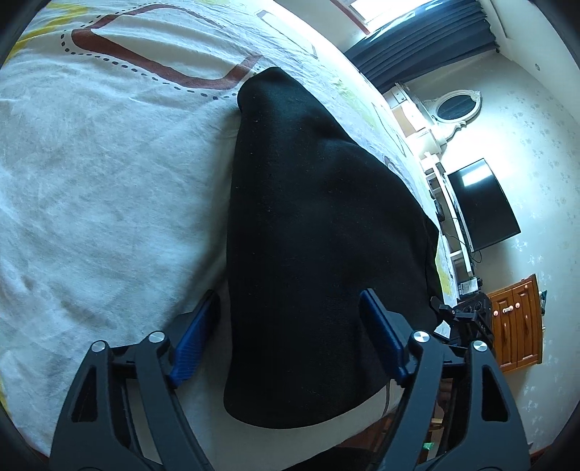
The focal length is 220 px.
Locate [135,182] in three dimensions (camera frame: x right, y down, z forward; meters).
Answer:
(-0.079, -0.027, 0.093)

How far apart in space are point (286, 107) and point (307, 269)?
0.114 m

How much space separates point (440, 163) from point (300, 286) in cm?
240.0

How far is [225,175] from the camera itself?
0.447 ft

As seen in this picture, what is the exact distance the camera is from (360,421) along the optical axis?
5.29 inches

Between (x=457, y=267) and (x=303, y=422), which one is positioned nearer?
(x=303, y=422)

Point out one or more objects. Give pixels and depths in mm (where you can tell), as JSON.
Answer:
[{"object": "wooden cabinet", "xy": [515, 333]}, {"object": "black pants", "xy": [312, 232], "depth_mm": 115}, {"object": "patterned bed sheet", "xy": [102, 181], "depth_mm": 80}, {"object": "television", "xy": [482, 207]}]

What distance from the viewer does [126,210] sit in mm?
86

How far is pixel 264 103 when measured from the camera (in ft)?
0.434

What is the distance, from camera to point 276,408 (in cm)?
7.5

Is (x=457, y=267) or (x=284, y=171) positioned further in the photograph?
(x=457, y=267)

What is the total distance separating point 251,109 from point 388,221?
14.6 cm

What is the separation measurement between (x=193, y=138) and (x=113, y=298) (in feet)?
0.354

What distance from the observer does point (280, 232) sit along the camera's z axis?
0.333ft

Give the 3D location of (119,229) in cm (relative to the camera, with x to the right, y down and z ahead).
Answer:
(-7.8, -0.3, 8.1)

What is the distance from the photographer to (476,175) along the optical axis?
58.10 inches

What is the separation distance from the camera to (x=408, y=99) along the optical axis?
2.060m

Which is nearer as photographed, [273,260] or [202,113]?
[273,260]
